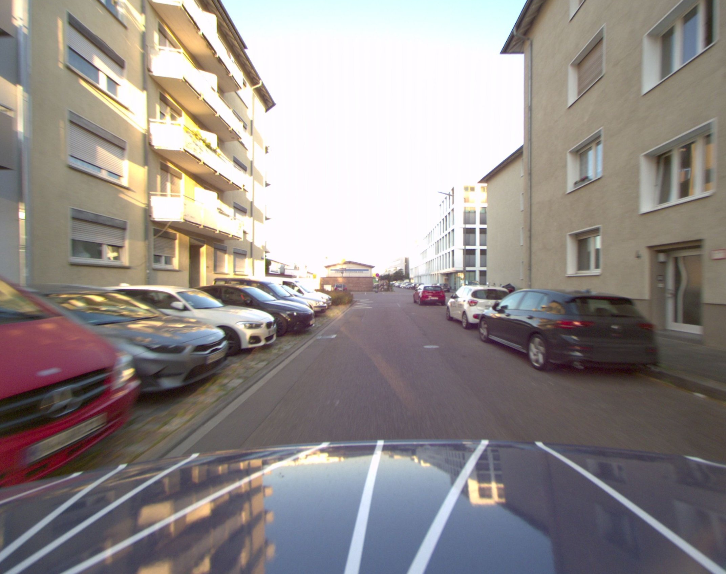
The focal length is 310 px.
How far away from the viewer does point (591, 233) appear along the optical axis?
31.7 feet

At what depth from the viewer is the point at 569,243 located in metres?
10.9

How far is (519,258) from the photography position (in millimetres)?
24733

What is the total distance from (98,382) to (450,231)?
180 feet

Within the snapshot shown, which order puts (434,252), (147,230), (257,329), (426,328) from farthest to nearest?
(434,252) > (147,230) > (426,328) > (257,329)

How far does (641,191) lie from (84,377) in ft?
37.4

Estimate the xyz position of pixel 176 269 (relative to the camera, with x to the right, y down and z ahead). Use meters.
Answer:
(-8.11, -0.75, 14.05)

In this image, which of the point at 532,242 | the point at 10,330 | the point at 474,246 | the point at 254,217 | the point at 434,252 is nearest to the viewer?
the point at 10,330

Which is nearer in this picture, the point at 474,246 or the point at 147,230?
the point at 147,230

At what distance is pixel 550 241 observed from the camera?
12.2m

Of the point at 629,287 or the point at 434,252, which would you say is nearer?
the point at 629,287

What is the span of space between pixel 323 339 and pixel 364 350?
2230mm

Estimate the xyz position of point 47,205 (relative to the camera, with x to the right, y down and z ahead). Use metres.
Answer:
(-8.45, -2.18, 8.83)

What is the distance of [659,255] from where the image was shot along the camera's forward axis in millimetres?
7277

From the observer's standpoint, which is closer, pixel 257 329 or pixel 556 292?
pixel 257 329

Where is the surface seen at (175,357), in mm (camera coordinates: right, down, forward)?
(-2426, 914, 4174)

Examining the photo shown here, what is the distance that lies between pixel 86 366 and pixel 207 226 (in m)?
12.6

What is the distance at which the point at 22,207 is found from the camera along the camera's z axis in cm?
806

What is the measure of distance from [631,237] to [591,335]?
226 inches

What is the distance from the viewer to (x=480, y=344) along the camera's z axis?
8557mm

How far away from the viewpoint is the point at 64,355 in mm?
2885

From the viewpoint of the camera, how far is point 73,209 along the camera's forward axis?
951 cm

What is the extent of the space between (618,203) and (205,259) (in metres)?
17.3
